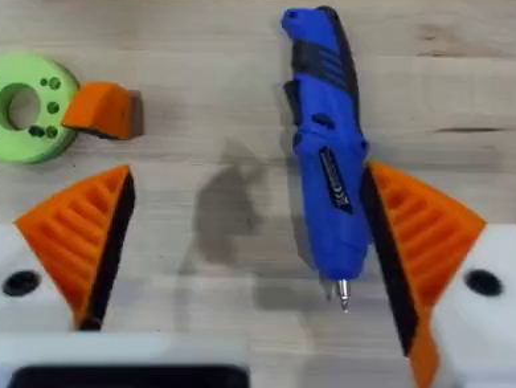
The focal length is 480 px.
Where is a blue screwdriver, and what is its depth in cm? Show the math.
Location: (330, 142)
Edge pixels: (309, 10), (351, 279)
Size in pixels = √((351 − 309)² + (279 − 10)²) = 272 px
Physical size ≈ 19.9 cm
Distance from the camera = focal length × physical size ÷ size in pixels = 480 × 19.9 ÷ 272 = 35.1 cm
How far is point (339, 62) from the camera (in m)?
0.356
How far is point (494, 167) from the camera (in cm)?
38.0
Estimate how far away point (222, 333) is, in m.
0.383
